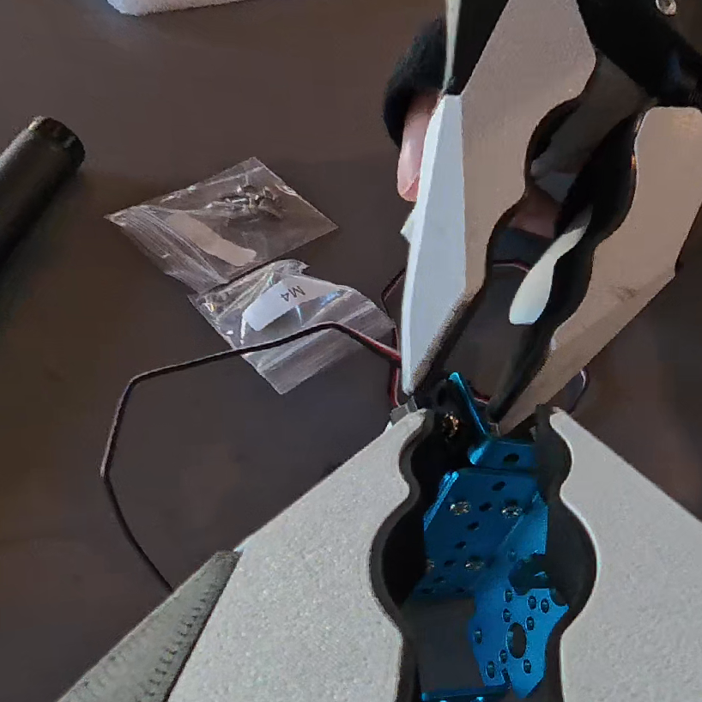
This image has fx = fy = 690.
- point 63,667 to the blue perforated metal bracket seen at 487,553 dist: 10.0 centimetres
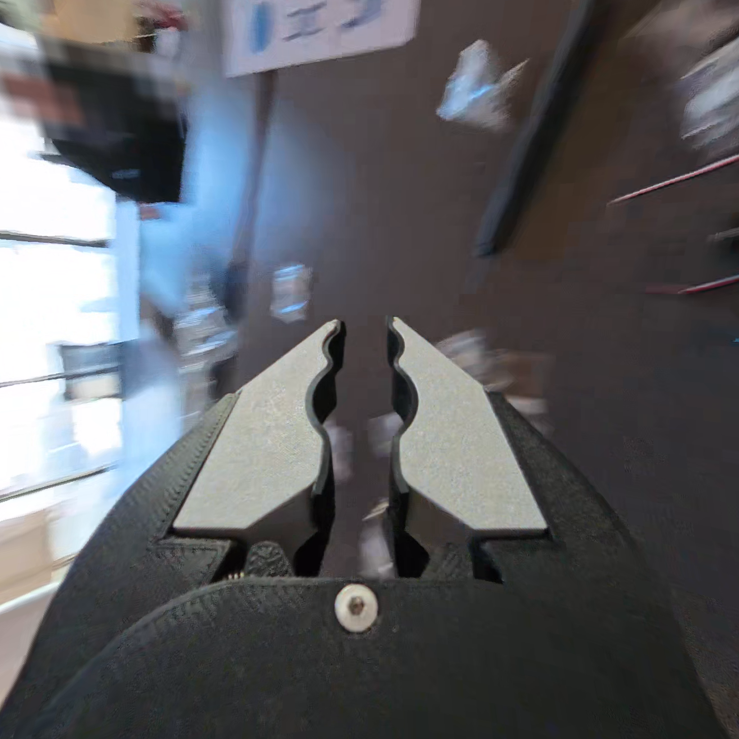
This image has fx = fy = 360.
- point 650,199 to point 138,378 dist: 203.9 centimetres
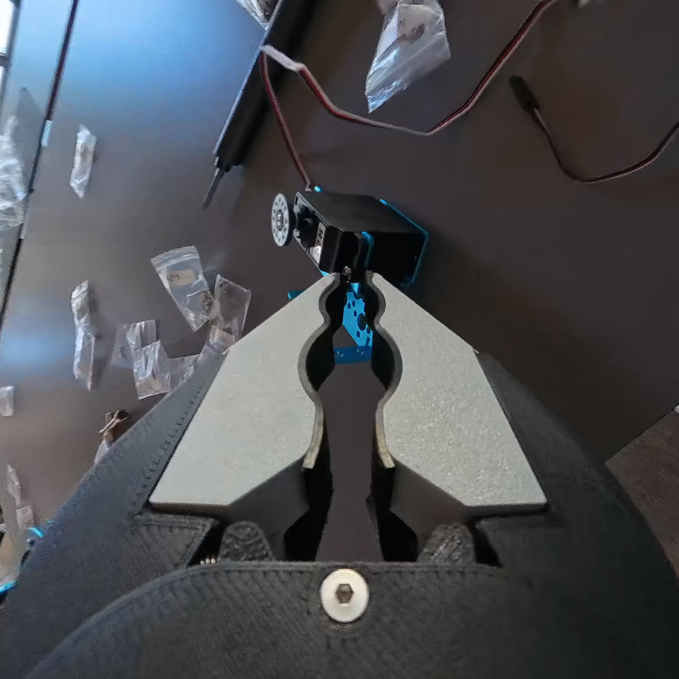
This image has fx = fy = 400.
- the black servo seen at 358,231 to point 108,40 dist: 38.6 centimetres
